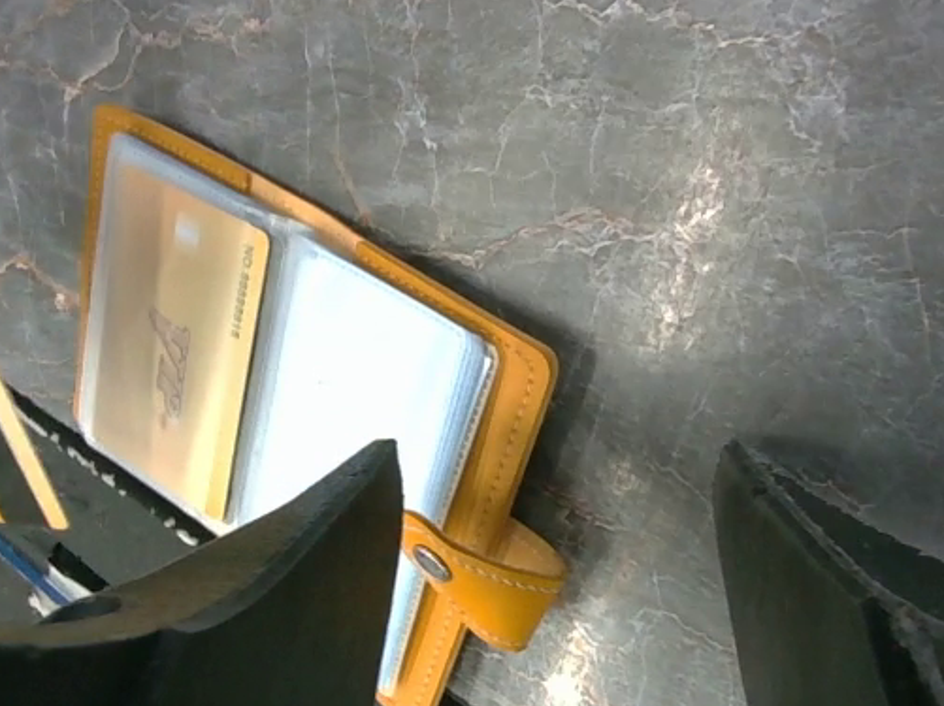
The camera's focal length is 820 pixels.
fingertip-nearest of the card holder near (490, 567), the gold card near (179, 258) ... The card holder.
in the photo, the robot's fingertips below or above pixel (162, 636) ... Above.
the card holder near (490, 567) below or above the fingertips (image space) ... Below.
